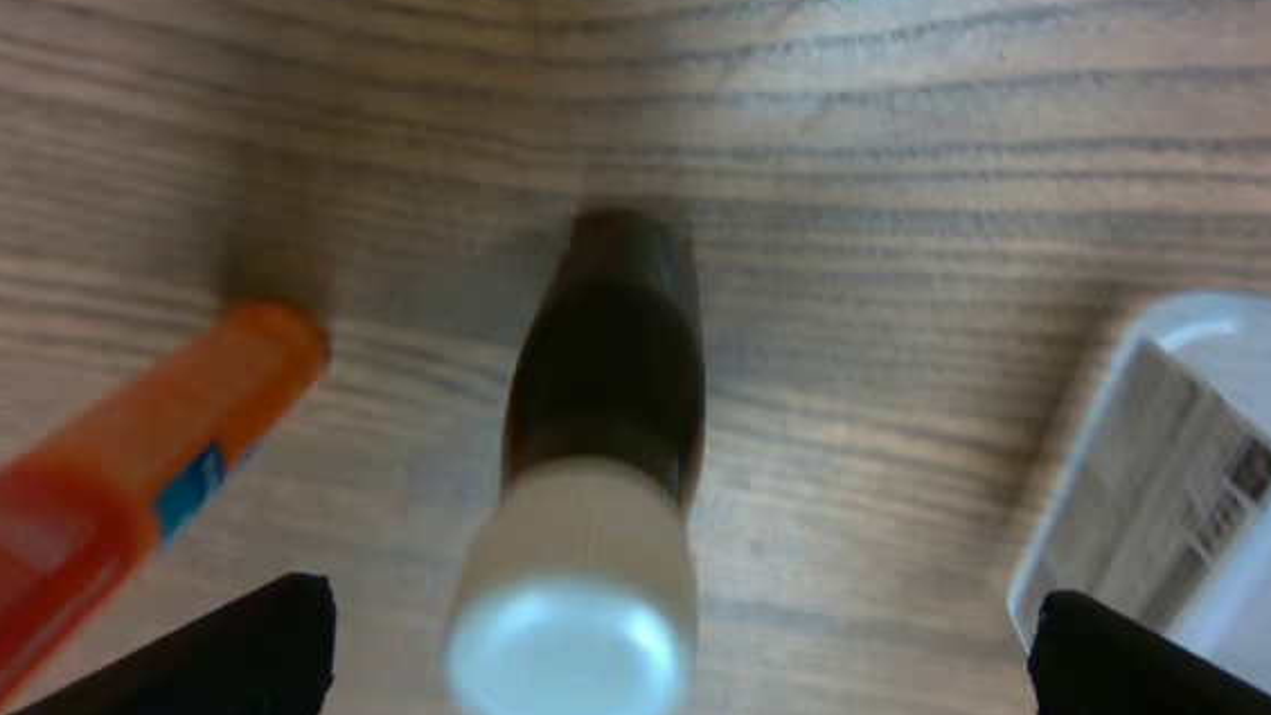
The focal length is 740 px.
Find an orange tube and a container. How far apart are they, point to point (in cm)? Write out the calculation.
Orange tube: pixel (75, 510), depth ~ 11.4 cm
Container: pixel (1222, 524), depth ~ 13.5 cm
Gap in the image plane ~ 19.7 cm
Depth gap = 13.5 - 11.4 = 2.1 cm
Total distance = sqrt(gap in the image plane**2 + depth gap**2) = sqrt(19.7**2 + 2.1**2) = 19.8 cm
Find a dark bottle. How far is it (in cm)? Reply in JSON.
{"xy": [575, 605], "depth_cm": 7.7}
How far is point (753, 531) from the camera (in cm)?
21.2
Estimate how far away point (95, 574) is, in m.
0.11
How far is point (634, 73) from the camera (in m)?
0.16
